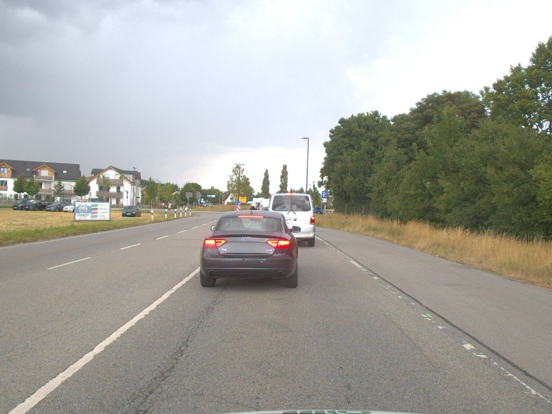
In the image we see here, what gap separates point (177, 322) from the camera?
289 inches

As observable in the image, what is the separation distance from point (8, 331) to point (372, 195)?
4393 cm

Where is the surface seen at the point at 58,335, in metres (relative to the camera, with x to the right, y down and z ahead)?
(-2.55, 1.43, 6.64)

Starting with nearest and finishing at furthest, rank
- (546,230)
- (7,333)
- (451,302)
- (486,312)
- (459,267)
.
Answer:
(7,333) → (486,312) → (451,302) → (459,267) → (546,230)

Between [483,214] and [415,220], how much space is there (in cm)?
805

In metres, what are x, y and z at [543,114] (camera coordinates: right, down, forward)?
(16.79, -5.53, 34.30)

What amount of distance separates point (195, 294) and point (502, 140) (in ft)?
74.1

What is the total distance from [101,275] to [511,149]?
21670mm

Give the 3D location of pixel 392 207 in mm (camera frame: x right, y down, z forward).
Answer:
(8458, 32, 40125)

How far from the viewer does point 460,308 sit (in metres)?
8.63

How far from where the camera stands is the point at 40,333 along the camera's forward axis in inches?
264

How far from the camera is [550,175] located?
69.2ft

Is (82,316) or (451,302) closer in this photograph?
(82,316)

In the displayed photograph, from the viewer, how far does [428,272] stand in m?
13.9

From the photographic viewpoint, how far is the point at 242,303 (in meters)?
8.80

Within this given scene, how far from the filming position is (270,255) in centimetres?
961

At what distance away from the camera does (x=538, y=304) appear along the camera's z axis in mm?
9346

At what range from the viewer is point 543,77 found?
1385 inches

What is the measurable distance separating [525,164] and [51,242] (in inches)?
816

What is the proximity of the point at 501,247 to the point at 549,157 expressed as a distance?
20.1 ft

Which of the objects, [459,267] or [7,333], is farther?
[459,267]

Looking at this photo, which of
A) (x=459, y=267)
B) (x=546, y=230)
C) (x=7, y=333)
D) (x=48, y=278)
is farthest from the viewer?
(x=546, y=230)

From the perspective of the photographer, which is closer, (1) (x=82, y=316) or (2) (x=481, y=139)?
(1) (x=82, y=316)
